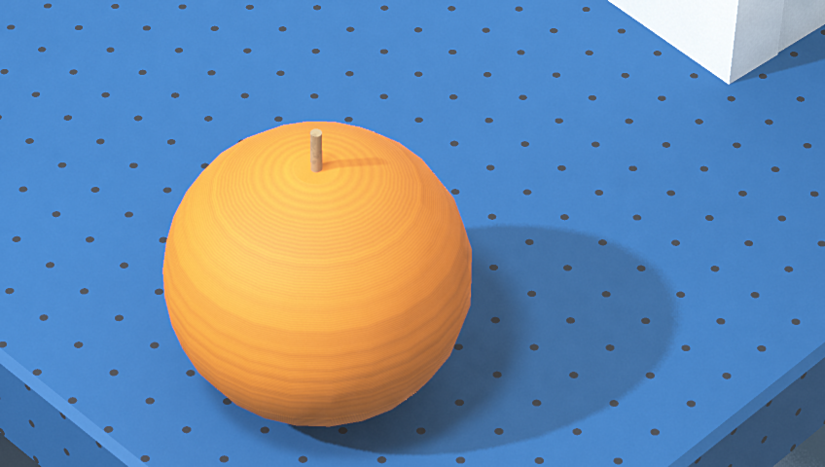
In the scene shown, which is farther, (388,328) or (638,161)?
(638,161)

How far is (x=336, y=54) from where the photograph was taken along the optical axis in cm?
75.5

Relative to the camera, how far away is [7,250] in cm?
70.3

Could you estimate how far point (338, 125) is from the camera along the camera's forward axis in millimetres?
649

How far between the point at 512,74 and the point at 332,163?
0.13 meters

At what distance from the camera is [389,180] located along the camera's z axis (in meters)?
0.63

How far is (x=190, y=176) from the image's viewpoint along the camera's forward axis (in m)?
0.72

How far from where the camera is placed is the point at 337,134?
0.64 m

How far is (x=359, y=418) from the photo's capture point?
64.6cm

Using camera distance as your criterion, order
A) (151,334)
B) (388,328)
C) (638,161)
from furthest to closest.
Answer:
(638,161), (151,334), (388,328)

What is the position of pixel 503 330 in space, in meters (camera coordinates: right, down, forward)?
(0.021, 0.022, 0.686)

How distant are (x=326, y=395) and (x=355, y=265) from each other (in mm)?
30

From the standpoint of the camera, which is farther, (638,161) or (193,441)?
(638,161)

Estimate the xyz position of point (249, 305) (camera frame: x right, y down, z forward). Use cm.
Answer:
(-3.4, 1.5, 62.4)

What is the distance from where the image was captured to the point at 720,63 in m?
0.75

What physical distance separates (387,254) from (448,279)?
0.058ft

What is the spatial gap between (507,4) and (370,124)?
0.192 feet

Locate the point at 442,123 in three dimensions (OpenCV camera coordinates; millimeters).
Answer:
(7, -27, 737)

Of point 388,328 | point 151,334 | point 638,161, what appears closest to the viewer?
point 388,328

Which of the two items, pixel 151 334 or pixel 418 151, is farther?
pixel 418 151

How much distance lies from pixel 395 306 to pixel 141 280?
92 mm

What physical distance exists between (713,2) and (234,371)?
6.92 inches

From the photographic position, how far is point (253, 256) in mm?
623
